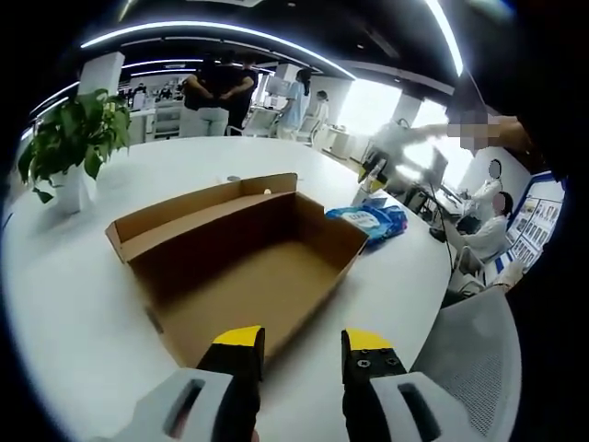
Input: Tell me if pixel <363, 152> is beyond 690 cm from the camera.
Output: no
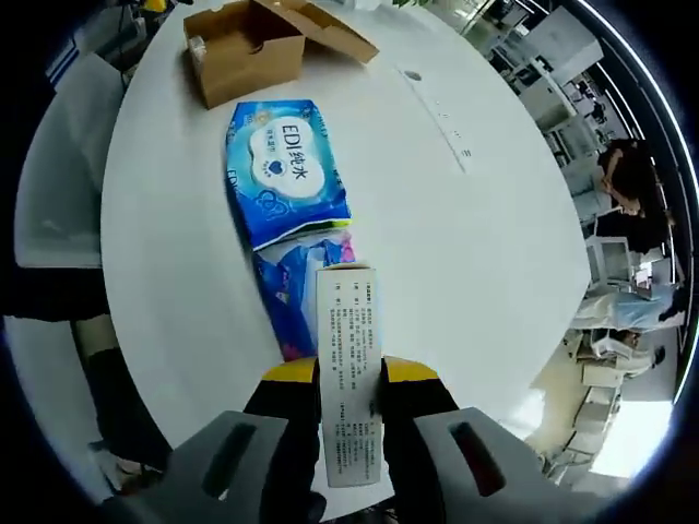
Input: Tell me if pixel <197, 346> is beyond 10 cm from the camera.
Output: yes
